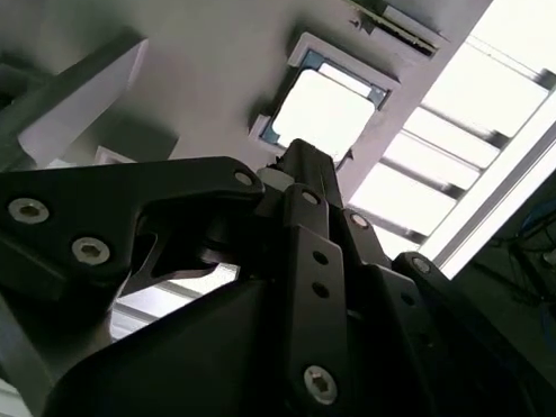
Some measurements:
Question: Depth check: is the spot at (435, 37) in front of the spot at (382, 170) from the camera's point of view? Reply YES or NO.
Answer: YES

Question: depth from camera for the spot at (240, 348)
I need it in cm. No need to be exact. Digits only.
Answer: 7

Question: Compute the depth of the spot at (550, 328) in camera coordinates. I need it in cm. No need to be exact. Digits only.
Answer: 153

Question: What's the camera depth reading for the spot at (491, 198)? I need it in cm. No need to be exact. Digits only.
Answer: 28

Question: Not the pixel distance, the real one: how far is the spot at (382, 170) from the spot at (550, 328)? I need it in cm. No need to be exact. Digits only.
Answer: 159

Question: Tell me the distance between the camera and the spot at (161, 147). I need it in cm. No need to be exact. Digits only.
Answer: 24

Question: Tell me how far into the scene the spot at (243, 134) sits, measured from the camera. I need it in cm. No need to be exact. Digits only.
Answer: 25

